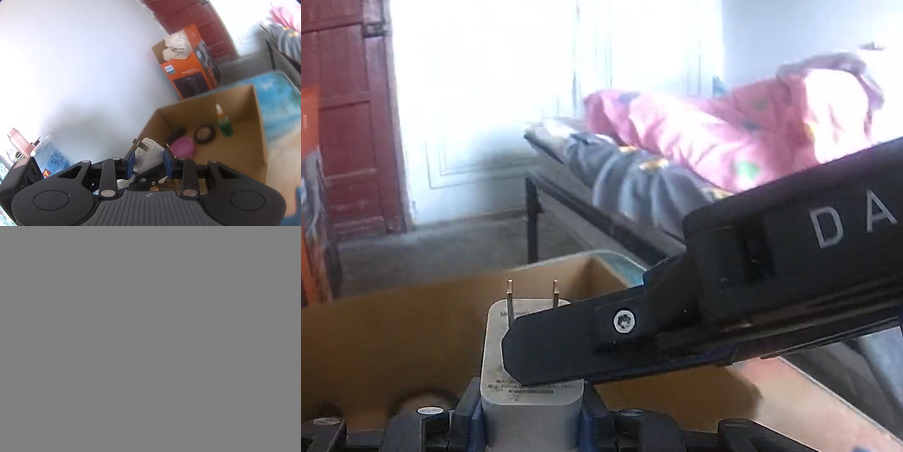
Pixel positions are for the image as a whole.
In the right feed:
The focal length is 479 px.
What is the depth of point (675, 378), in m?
0.309
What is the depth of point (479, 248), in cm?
188.1
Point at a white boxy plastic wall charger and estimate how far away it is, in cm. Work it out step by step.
Position in the image: (533, 432)
Opposite edges: (481, 382), (583, 391)
Span in the image = sqrt((583 - 481)**2 + (391 - 382)**2) = 102 px
Actual span ~ 2.6 cm
Depth = focal length * actual span / span in the image = 479 * 2.6 / 102 = 12.2 cm
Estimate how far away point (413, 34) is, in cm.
173.1
